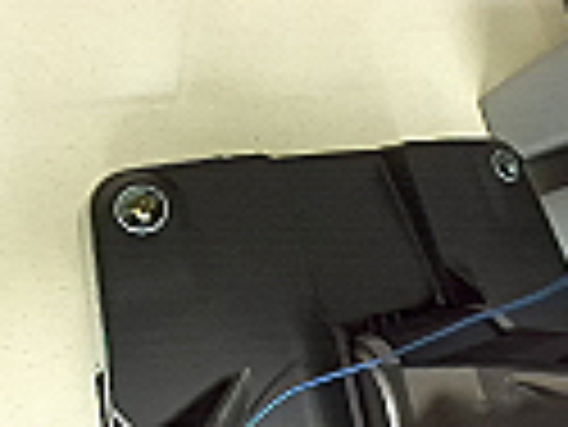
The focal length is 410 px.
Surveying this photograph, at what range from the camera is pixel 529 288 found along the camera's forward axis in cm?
56.8

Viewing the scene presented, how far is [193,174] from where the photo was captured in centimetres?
48.7

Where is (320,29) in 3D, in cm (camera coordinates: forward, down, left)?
(95.2, -42.7, -8.5)

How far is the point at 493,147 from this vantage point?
63.6 cm

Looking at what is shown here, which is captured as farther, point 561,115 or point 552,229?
point 561,115

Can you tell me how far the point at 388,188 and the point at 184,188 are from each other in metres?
0.297

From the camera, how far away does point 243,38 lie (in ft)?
2.902

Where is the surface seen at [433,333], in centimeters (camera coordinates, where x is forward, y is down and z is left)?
(38.1, 11.4, -14.2)

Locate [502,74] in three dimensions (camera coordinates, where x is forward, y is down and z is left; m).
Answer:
(1.114, -0.387, -0.608)

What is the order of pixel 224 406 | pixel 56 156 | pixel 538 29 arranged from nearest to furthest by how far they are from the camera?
pixel 224 406
pixel 56 156
pixel 538 29

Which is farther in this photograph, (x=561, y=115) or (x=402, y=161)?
(x=561, y=115)

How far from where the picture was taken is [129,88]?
78.4 centimetres

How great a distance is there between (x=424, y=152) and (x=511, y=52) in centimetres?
80.3

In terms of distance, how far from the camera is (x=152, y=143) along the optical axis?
77.1cm

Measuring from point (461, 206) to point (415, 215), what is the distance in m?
0.071

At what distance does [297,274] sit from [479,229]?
28.8cm

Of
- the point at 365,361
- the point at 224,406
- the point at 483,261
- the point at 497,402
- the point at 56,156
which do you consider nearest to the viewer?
the point at 224,406

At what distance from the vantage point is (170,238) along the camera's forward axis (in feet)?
1.506

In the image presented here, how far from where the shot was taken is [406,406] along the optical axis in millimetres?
364

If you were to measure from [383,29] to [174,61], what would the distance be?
1.720ft

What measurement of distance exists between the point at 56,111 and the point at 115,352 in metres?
0.502

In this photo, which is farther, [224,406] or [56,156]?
[56,156]

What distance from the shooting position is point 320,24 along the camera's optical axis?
3.133ft
